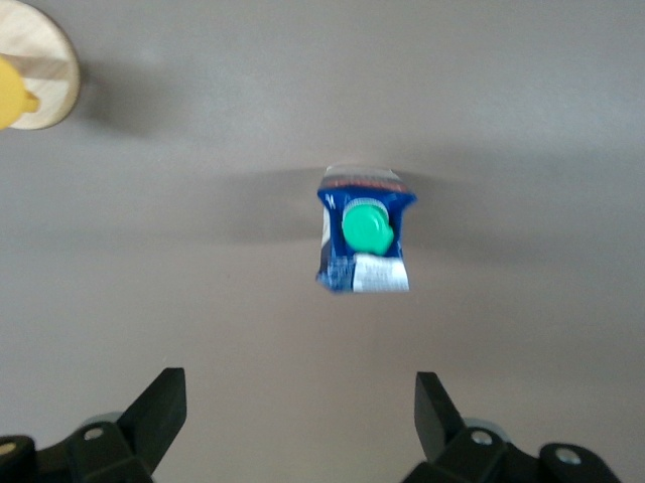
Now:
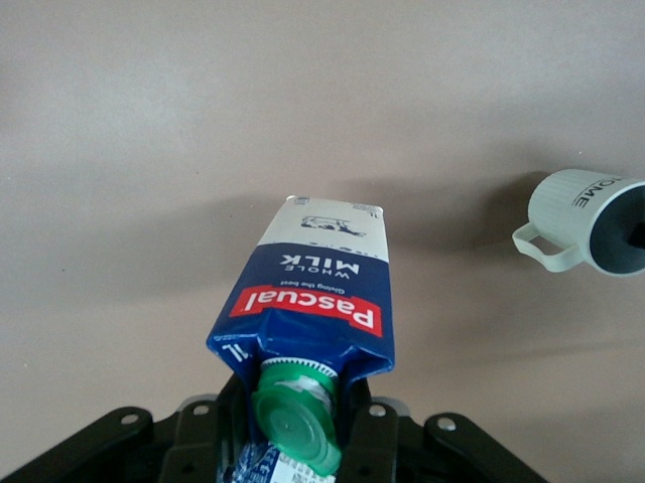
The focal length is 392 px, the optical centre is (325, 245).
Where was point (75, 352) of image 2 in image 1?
[215, 354]
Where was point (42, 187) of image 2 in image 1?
[235, 200]
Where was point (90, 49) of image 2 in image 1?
[317, 88]
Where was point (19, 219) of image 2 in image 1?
[204, 225]
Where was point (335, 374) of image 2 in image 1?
moved
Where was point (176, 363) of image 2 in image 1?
[308, 379]
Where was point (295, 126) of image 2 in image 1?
[481, 182]
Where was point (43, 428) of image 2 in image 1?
hidden
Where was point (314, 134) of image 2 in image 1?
[496, 192]
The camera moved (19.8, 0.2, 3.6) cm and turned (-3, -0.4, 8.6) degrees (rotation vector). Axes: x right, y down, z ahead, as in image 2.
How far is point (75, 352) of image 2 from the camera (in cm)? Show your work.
Same point in image 1: (215, 354)
Lens distortion: small
Corrected for the turn = (215, 354) rotated by (3, 0.4, -8.6) degrees = (235, 347)
Disparity in x = 235 - 75 = 160 px
Pixels from centre = 235 - 325 = -90 px
Depth = (focal length * move right - pixels from centre * move ahead) / disparity = (392 * 19.8 - (-90) * 3.6) / 160 = (7761.6 - (-324)) / 160 = 8085.6 / 160 = 50.5 cm
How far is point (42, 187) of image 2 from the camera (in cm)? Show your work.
Same point in image 1: (235, 200)
Lens distortion: small
Corrected for the turn = (235, 200) rotated by (3, 0.4, -8.6) degrees = (230, 193)
Disparity in x = 230 - 42 = 188 px
Pixels from centre = 230 - 325 = -95 px
Depth = (focal length * move right - pixels from centre * move ahead) / disparity = (392 * 19.8 - (-95) * 3.6) / 188 = (7761.6 - (-342)) / 188 = 8103.6 / 188 = 43.1 cm
